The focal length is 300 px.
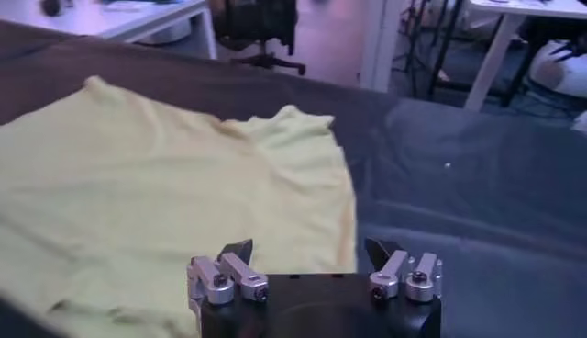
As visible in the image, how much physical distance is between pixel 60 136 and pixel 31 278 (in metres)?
0.234

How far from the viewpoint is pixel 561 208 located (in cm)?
30.4

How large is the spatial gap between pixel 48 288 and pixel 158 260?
8.8 centimetres

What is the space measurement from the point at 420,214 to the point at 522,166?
15.7 centimetres

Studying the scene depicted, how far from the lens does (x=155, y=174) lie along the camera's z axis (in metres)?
0.352

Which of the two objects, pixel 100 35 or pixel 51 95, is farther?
pixel 100 35

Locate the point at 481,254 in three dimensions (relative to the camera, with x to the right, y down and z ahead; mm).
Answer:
(166, 72, 267)

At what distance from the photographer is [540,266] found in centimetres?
25.7

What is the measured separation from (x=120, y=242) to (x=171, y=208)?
5.6 centimetres

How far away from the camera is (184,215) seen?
305 mm

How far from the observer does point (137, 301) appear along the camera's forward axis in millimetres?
239

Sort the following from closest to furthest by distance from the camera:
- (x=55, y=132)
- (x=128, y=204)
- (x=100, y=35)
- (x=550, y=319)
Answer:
(x=550, y=319) < (x=128, y=204) < (x=55, y=132) < (x=100, y=35)

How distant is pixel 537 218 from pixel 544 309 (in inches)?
3.99

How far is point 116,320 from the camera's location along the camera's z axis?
22.8 cm

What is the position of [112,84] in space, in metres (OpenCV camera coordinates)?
(-0.324, -0.159, 0.530)

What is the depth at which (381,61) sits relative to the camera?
111.3cm

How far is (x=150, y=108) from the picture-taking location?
46.2cm

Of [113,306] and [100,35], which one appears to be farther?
[100,35]

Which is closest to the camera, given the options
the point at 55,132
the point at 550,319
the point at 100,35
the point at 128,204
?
the point at 550,319

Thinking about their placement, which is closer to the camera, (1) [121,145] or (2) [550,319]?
(2) [550,319]

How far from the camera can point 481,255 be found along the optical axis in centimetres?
26.6

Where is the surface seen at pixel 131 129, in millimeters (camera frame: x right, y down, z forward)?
(-230, -62, 422)

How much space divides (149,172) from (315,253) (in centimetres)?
22.2
